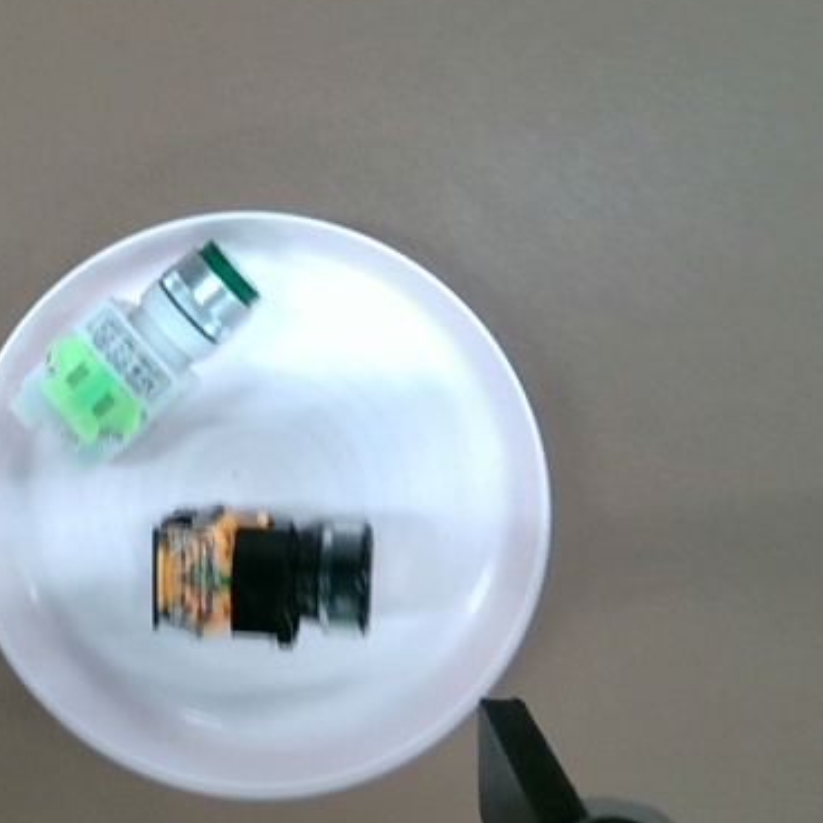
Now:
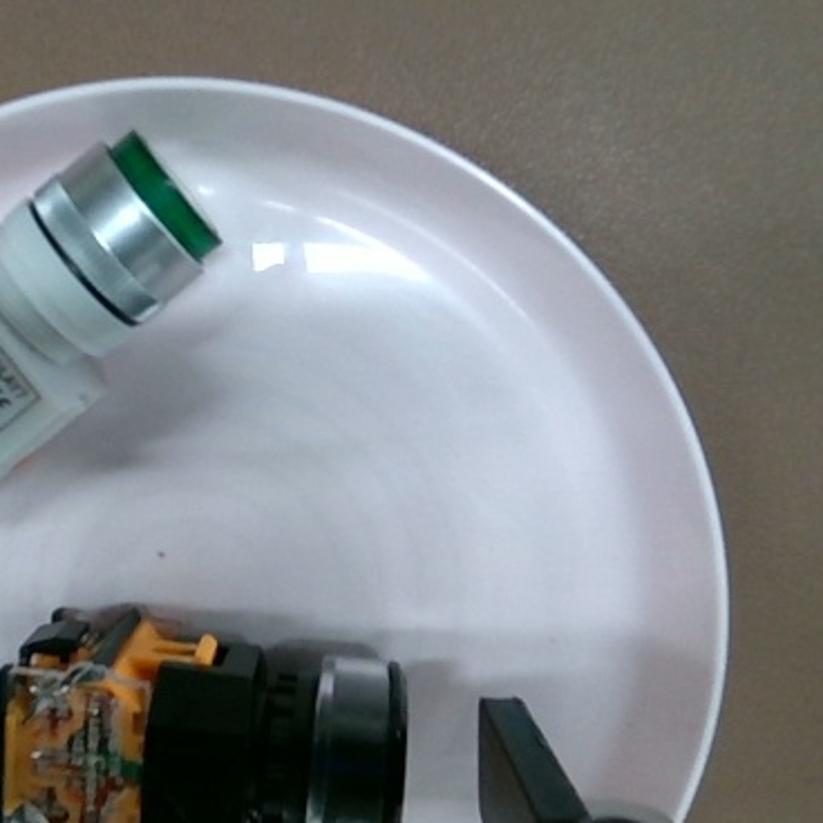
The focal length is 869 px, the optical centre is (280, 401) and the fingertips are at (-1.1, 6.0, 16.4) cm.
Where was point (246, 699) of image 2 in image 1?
[285, 542]
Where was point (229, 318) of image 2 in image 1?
[268, 339]
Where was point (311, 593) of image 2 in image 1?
[321, 492]
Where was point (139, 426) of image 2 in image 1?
[221, 400]
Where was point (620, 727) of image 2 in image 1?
[497, 559]
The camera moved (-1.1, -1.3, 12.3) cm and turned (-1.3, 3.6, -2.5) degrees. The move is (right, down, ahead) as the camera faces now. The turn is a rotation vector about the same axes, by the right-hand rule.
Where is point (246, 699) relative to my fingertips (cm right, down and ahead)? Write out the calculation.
Same point in image 1: (285, 542)
Lens distortion: small
Without the rotation = (285, 542) rotated by (1.3, -3.6, 2.5) degrees = (225, 521)
Shift in y = 521 - 699 = -178 px
Pixels from centre = 521 - 401 = 120 px
Depth = (focal length · move down - pixels from centre · move ahead) / shift = (869 · (-1.3) - 120 · 12.3) / (-178) = (-1129.7 - 1476) / (-178) = -2605.7 / (-178) = 14.6 cm
Right of the camera = (x - centre x) · depth / focal length = (246 - 280) · 14.6 / 869 = -0.6 cm
Down from the camera = (y - centre y) · depth / focal length = (699 - 401) · 14.6 / 869 = 5.0 cm
From the fingertips = (right, down, depth) - fingertips = (-0.6, 5.0, 14.6) - (-1.1, 6.0, 16.4) = (0.5, -1.0, -1.8) cm
Between the fingers? maybe
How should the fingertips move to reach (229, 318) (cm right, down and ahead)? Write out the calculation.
Same point in image 1: (268, 339)
Lens distortion: small, but there's too little parallax to triangulate reliably
Depth by eye ≈ 15.6 cm
Right of the camera = (x - centre x) · depth / focal length = (229 - 280) · 15.6 / 869 = -0.9 cm
Down from the camera = (y - centre y) · depth / focal length = (318 - 401) · 15.6 / 869 = -1.5 cm
From the fingertips = (right, down, depth) - fingertips = (-0.9, -1.5, 15.6) - (-1.1, 6.0, 16.4) = (0.2, -7.5, -0.8) cm
Between the fingers? no
